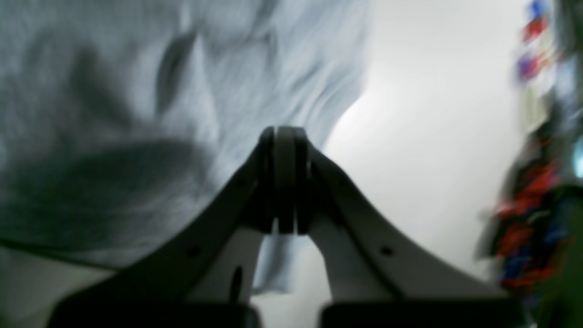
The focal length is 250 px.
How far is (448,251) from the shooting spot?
40.1 centimetres

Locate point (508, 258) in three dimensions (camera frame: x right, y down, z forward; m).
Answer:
(0.438, 0.191, 0.501)

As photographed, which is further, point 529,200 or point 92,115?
point 529,200

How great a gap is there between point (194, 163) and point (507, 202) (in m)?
0.62

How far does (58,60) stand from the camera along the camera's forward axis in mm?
117

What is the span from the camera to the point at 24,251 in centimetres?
11.7

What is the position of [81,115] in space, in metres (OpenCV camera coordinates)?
(-0.107, -0.025, 0.125)

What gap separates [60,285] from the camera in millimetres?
125

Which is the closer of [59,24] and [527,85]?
[59,24]

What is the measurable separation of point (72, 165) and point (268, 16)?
155 millimetres

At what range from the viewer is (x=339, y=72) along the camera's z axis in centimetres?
23.1

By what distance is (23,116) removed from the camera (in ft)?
0.37

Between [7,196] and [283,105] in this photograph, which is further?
[283,105]

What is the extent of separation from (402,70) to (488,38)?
28.0 centimetres

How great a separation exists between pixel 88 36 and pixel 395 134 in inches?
11.12

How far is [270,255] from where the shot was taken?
0.666ft

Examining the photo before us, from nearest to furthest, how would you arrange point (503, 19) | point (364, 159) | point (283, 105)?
point (283, 105) < point (364, 159) < point (503, 19)

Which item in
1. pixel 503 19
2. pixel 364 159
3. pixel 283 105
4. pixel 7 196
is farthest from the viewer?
pixel 503 19

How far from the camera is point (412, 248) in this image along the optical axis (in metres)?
0.06

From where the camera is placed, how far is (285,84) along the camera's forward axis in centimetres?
19.7

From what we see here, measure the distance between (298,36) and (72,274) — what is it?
21.2 cm

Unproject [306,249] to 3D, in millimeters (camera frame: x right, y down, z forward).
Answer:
(13, 78, 227)

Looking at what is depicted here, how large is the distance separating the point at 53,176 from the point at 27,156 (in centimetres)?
1.3
